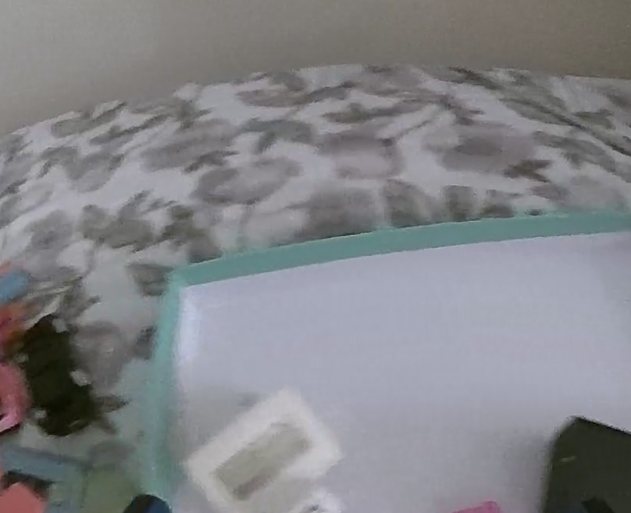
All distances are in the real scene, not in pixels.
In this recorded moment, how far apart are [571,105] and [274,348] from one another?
0.312 metres

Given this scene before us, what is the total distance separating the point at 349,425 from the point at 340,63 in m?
0.369

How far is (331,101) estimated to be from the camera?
375 mm

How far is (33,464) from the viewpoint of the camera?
19.1cm

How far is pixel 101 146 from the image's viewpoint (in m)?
0.394

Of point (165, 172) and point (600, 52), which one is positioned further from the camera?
point (600, 52)

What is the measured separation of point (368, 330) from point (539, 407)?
0.088m

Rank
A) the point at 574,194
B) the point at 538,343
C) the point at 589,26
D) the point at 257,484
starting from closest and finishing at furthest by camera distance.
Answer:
the point at 257,484
the point at 538,343
the point at 574,194
the point at 589,26

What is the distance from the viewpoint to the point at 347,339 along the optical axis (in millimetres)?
225

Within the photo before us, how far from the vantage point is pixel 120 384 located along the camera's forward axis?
0.764ft

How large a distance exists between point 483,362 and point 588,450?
0.228 ft

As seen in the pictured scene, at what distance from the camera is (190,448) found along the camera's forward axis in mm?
201

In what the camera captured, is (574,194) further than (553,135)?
No

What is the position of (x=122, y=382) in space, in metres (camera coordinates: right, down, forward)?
(-0.103, 0.062, 0.233)

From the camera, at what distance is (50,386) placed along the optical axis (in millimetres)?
209

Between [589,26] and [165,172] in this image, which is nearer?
[165,172]

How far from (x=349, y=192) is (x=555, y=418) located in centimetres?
17.4

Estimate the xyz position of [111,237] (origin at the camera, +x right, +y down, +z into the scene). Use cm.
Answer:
(-13.8, -1.8, 30.7)

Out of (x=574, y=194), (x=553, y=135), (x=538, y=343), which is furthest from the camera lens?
(x=553, y=135)

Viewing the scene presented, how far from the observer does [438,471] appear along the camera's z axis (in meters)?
0.178

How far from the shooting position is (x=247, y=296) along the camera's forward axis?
9.70 inches

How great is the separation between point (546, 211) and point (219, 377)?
0.206 m

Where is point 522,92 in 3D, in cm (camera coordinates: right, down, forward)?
(16.6, -14.6, 36.3)
